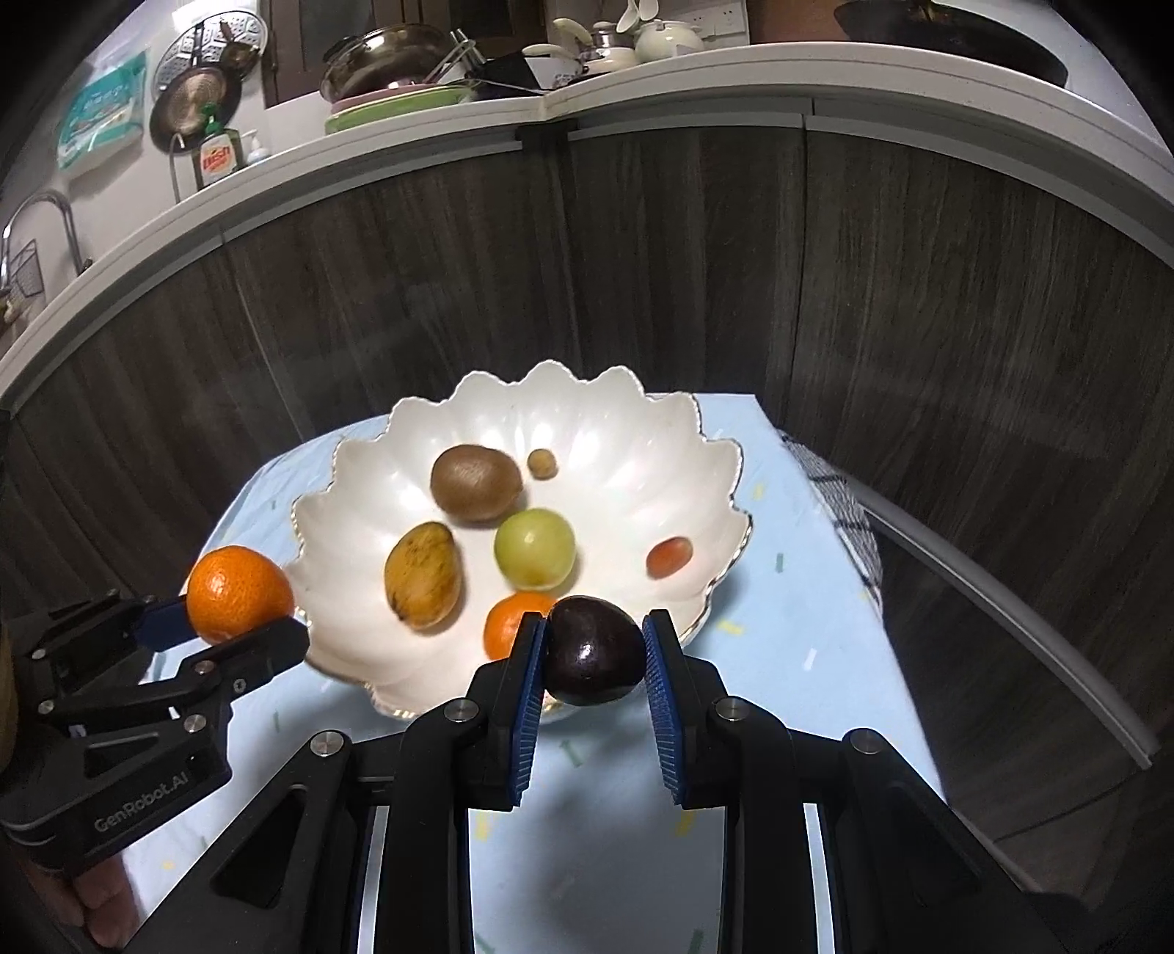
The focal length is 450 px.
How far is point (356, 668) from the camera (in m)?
0.19
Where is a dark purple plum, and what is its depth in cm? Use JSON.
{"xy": [593, 652], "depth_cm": 10.2}
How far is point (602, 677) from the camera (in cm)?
10.1
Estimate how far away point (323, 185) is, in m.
0.35
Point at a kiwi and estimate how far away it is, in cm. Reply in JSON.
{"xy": [476, 483], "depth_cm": 28.7}
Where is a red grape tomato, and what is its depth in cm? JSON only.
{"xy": [669, 557], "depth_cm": 25.0}
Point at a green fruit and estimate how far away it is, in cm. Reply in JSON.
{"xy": [535, 547], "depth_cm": 24.1}
